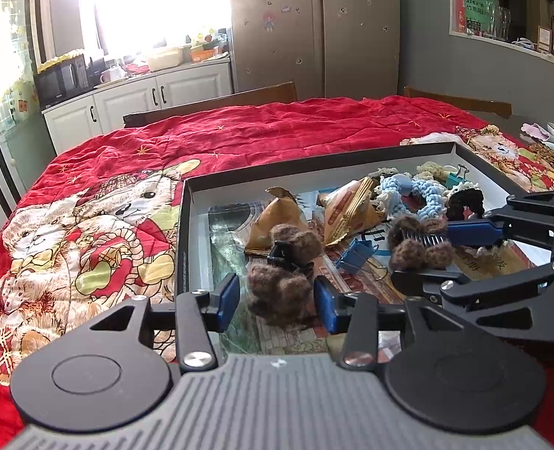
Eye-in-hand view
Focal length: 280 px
Q: is point (296, 288) behind the blue binder clip at pixel (353, 252) depth-wise
(yes/no)
A: no
Q: How far off is the black-rimmed box lid at pixel (182, 237) from the blue binder clip at pixel (353, 252)?
A: 11.5 cm
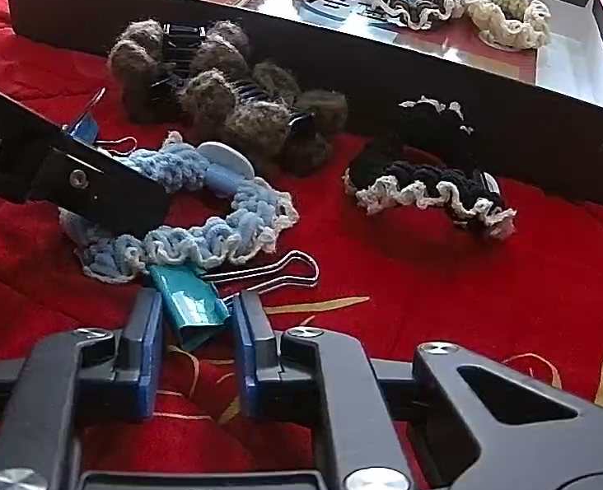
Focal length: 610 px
Q: is the scrunchie at pixel (228, 232) behind point (116, 14) depth-wise
(yes/no)
A: no
Q: How far off is the teal binder clip at pixel (195, 302) from the scrunchie at pixel (228, 232)?
A: 2.5 cm
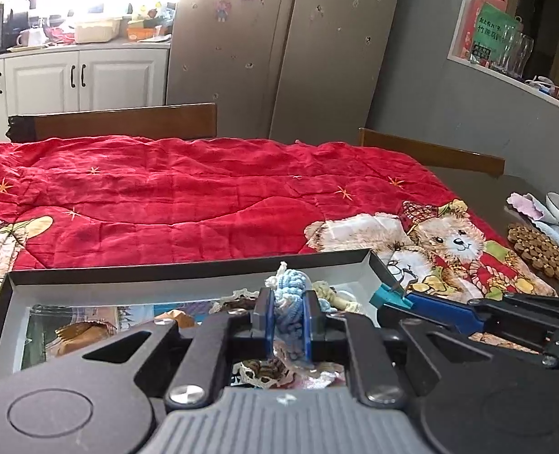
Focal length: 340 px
Q: is the shallow grey box at pixel (182, 268) behind the binder clip at pixel (387, 296) depth-wise
(yes/no)
A: yes
Q: How far off is the frilled cloth at pixel (526, 205) from the wooden trivet at pixel (538, 248)?
A: 17.3 cm
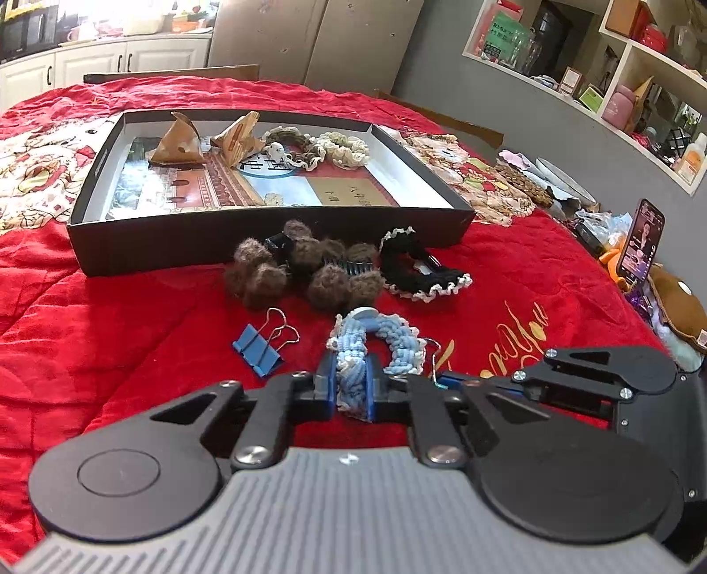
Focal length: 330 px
Q: is point (302, 298) behind the light blue crocheted scrunchie at pixel (398, 349) depth-wise
(yes/no)
A: yes
Q: How far off is the blue binder clip at pixel (261, 349) from the shallow black box at pixel (176, 239)?
A: 8.4 cm
